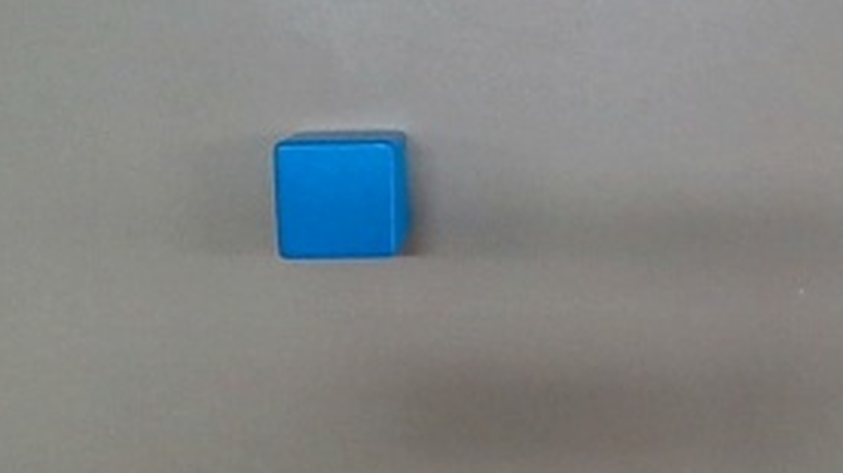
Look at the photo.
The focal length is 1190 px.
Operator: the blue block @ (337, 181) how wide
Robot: ~55 millimeters
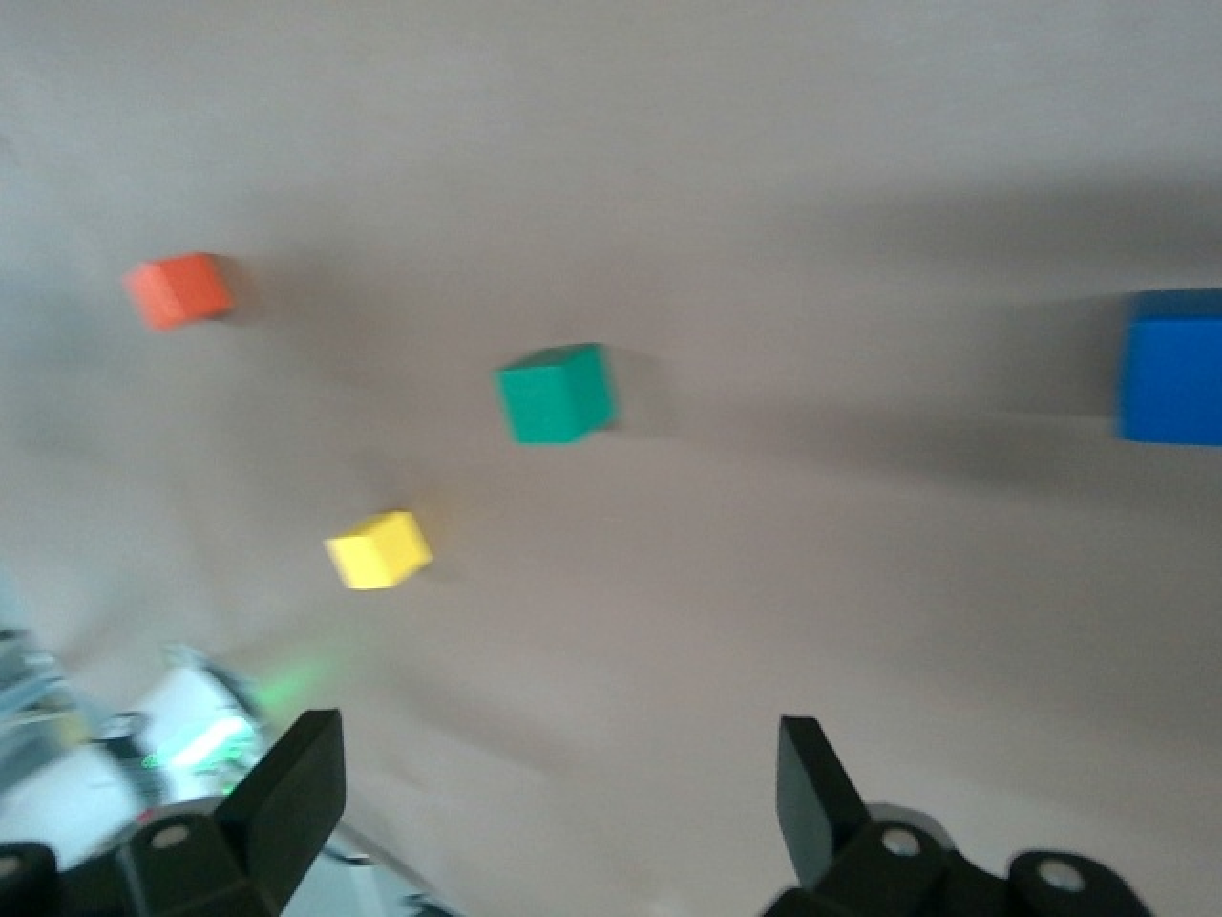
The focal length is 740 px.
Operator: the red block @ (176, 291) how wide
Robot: ~74 millimeters
